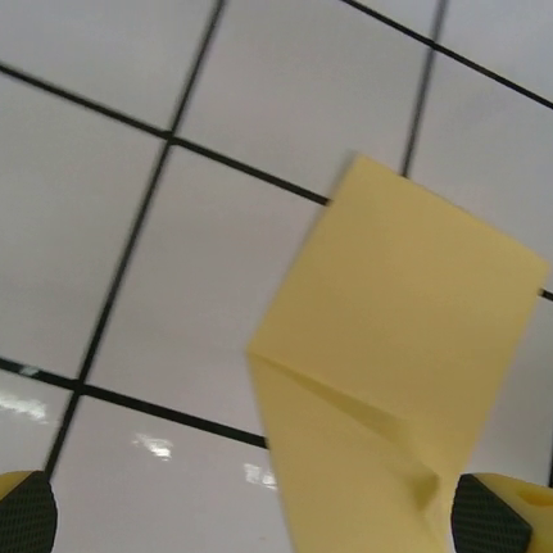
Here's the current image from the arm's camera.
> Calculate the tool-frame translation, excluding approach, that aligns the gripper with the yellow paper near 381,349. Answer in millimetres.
right by 53 mm, then down by 33 mm
